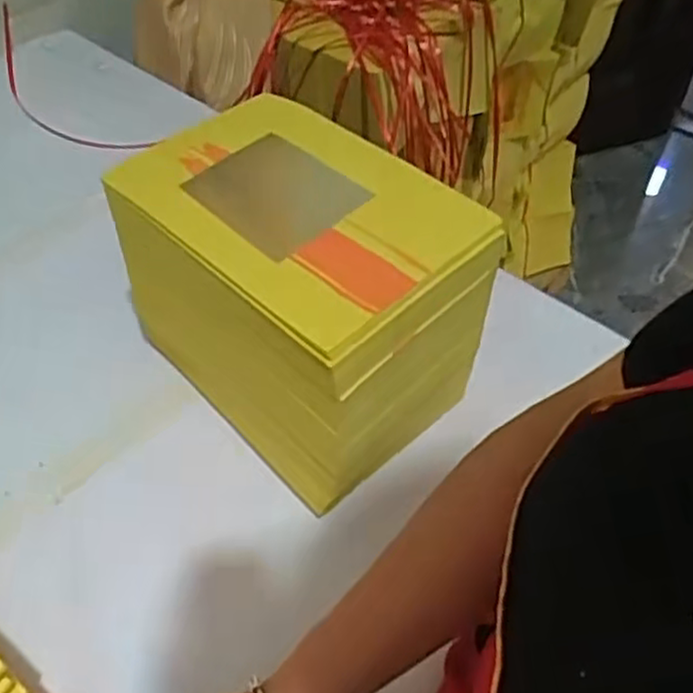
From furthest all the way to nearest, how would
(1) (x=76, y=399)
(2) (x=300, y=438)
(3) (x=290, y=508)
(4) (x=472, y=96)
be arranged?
(4) (x=472, y=96), (1) (x=76, y=399), (3) (x=290, y=508), (2) (x=300, y=438)

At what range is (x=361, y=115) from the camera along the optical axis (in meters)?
0.978

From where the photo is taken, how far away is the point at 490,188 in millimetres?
1405

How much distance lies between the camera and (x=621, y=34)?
1793 millimetres

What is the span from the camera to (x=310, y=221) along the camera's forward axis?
541 millimetres

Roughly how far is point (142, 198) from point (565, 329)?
1.367ft

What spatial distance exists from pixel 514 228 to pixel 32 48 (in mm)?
1115

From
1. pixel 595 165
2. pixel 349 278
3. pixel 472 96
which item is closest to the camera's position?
pixel 349 278

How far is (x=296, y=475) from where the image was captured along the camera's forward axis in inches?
21.36

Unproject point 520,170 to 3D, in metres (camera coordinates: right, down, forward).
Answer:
(0.362, -0.371, 1.546)

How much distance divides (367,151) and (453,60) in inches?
24.12

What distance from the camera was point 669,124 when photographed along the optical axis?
252.6 centimetres

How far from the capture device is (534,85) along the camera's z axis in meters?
1.329

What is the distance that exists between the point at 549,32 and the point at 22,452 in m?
1.064

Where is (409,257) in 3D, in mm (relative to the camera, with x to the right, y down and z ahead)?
(38, -55, 443)

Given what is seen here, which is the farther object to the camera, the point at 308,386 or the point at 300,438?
the point at 300,438

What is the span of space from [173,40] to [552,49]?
2.222 ft

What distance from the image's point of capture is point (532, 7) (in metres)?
1.139

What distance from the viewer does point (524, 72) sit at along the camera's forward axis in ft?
4.168

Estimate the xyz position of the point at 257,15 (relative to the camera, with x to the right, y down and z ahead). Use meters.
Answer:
(-0.123, -0.460, 0.969)

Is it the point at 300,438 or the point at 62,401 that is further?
the point at 62,401

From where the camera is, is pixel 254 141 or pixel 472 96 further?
pixel 472 96

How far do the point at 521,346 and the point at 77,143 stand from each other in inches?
23.42
